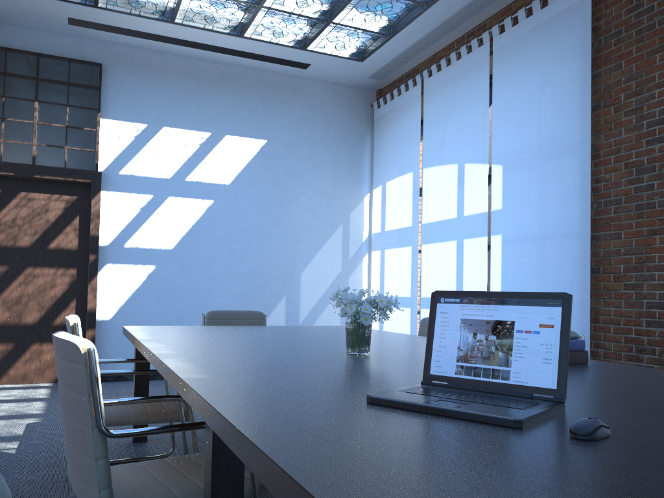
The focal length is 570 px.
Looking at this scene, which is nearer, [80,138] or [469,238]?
[469,238]

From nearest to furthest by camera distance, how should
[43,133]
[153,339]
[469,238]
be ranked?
[153,339], [469,238], [43,133]

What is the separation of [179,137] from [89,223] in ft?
4.93

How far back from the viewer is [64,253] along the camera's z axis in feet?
21.6

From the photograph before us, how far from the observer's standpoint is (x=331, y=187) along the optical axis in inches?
311

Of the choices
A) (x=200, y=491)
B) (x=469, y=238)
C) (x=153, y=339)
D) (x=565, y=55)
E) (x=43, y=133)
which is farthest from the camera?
(x=43, y=133)

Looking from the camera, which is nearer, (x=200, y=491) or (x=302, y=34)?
(x=200, y=491)

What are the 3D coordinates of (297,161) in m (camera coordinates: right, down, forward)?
(-0.46, -1.49, 7.71)

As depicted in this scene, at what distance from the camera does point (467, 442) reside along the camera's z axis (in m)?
1.04

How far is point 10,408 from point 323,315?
3895 mm

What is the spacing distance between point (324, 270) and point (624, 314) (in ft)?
13.8

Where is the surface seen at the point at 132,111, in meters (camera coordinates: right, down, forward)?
(-2.39, -1.93, 6.88)

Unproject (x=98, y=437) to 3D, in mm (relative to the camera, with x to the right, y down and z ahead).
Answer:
(-703, 497, 1727)

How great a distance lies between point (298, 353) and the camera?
8.29 feet

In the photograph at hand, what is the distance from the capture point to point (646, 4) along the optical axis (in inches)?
168

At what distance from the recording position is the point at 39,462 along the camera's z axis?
354 cm

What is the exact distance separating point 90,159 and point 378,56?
3636 millimetres

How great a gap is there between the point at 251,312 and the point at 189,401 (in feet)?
10.9

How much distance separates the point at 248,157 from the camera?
744cm

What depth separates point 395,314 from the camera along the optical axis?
7345 mm

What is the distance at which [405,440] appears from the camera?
1.05m

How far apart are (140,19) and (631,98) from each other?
16.2 ft

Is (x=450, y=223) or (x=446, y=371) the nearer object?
(x=446, y=371)
